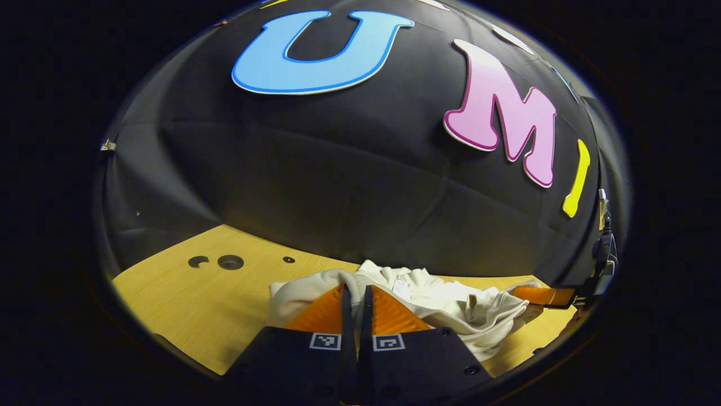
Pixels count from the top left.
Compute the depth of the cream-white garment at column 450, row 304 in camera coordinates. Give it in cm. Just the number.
26.4

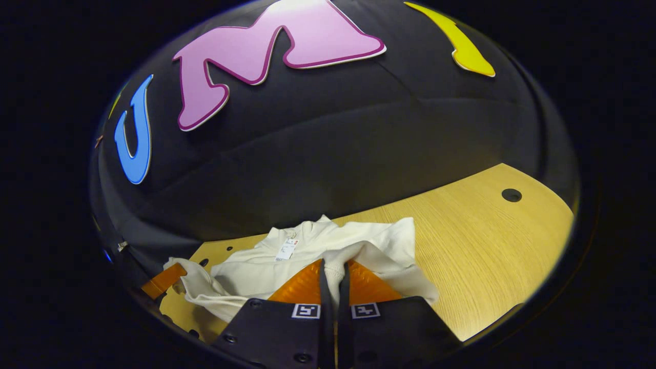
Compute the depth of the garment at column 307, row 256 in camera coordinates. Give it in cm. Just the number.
29.2

